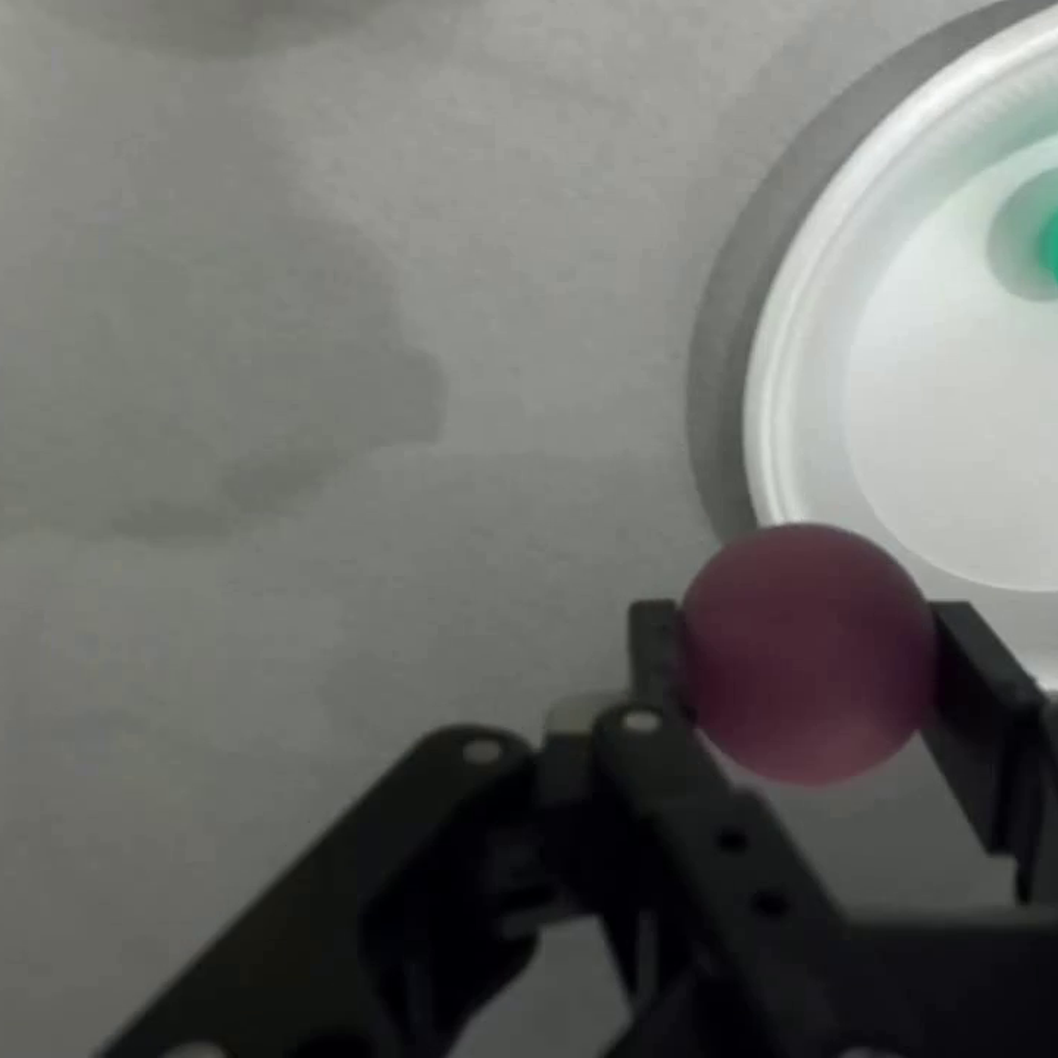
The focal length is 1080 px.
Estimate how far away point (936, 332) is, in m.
0.32
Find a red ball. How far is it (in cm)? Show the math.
Position in the image: (810, 641)
Edges: (804, 524), (817, 786)
Span in the image = sqrt((817 - 804)^2 + (786 - 524)^2) = 262 px
Actual span ≈ 3.7 cm
Distance from the camera = focal length * actual span / span in the image = 1080 * 3.7 / 262 = 15.3 cm
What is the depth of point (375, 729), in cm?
39.2
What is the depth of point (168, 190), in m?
0.30
